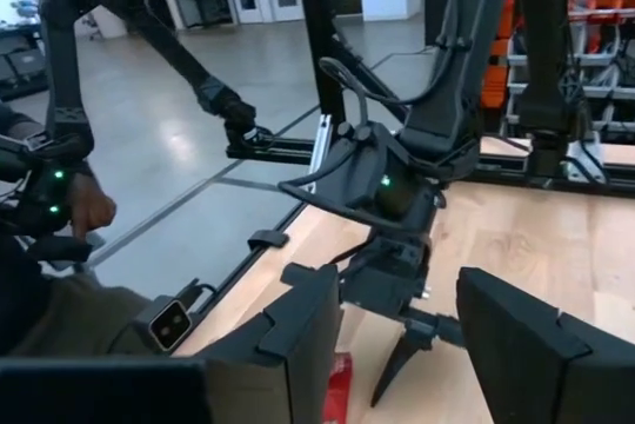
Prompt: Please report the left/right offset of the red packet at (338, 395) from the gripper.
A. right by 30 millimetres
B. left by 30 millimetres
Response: B

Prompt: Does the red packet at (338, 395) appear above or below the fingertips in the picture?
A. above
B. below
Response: B

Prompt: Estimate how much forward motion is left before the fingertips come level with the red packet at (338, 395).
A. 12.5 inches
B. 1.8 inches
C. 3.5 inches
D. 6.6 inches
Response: D

